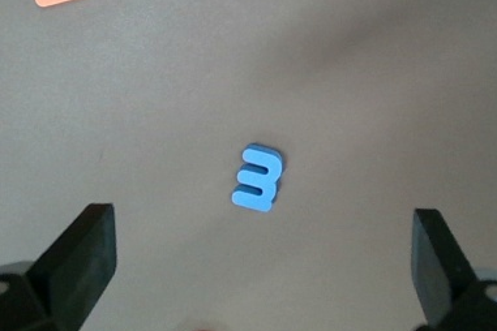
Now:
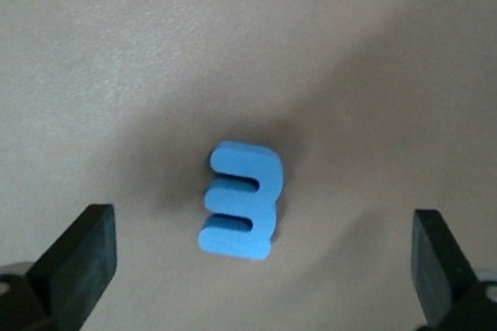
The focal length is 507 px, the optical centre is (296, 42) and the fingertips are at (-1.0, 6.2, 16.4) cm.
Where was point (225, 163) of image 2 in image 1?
[249, 157]
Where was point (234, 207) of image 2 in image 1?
[253, 182]
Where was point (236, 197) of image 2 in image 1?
[255, 176]
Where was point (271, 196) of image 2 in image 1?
[274, 177]
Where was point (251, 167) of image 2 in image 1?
[264, 161]
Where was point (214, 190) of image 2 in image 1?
[243, 171]
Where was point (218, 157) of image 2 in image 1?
[246, 153]
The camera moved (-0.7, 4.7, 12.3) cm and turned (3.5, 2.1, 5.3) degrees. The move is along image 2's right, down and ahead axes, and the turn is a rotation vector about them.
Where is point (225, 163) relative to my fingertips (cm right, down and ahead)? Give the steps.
Same point in image 1: (249, 157)
Lens distortion: small
Corrected for the turn = (249, 157) rotated by (-3.5, -2.1, -5.3) degrees = (242, 195)
Disparity in y = 195 - 163 = 32 px
Pixels from centre = 195 - 42 = 153 px
Depth = (focal length * move down - pixels from centre * move ahead) / disparity = (507 * 4.7 - 153 * 12.3) / 32 = (2382.9 - 1881.9) / 32 = 501 / 32 = 15.7 cm
Right of the camera = (x - centre x) * depth / focal length = (225 - 296) * 15.7 / 507 = -2.2 cm
Down from the camera = (y - centre y) * depth / focal length = (163 - 42) * 15.7 / 507 = 3.7 cm
Offset = (right, down, depth) - fingertips = (-2.2, 3.7, 15.7) - (-1.0, 6.2, 16.4) = (-1.2, -2.5, -0.7) cm
If I closed now, would that point be between the fingertips? no
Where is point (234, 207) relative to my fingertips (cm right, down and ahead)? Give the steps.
Same point in image 1: (253, 182)
Lens distortion: small
Corrected for the turn = (253, 182) rotated by (-3.5, -2.1, -5.3) degrees = (248, 221)
Disparity in x = 248 - 234 = 14 px
Pixels from centre = 248 - 296 = -48 px
Depth = (focal length * move right - pixels from centre * move ahead) / disparity = (507 * (-0.7) - (-48) * 12.3) / 14 = (-354.9 - (-590.4)) / 14 = 235.5 / 14 = 16.8 cm
Right of the camera = (x - centre x) * depth / focal length = (234 - 296) * 16.8 / 507 = -2.1 cm
Down from the camera = (y - centre y) * depth / focal length = (207 - 42) * 16.8 / 507 = 5.5 cm
Offset = (right, down, depth) - fingertips = (-2.1, 5.5, 16.8) - (-1.0, 6.2, 16.4) = (-1.1, -0.7, 0.4) cm
If I closed now, would that point be between the fingertips? yes
